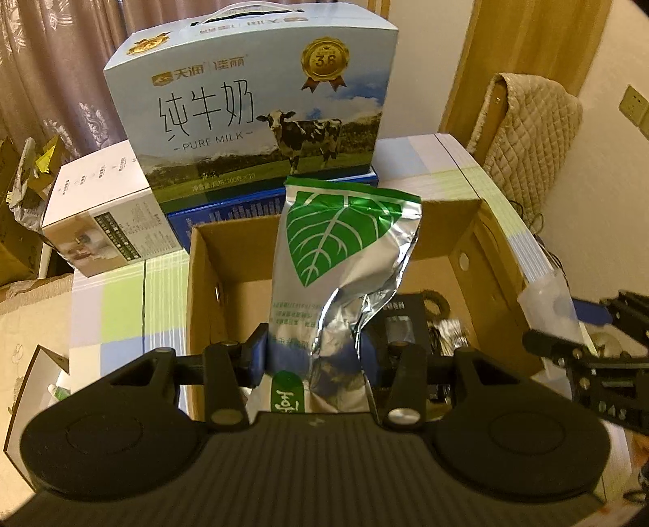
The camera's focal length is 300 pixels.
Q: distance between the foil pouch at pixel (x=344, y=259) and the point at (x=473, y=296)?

31.1 centimetres

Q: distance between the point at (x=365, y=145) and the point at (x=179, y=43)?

23.6 centimetres

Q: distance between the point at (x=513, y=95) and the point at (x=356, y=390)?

65.5 centimetres

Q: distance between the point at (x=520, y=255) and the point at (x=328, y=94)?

40.9 centimetres

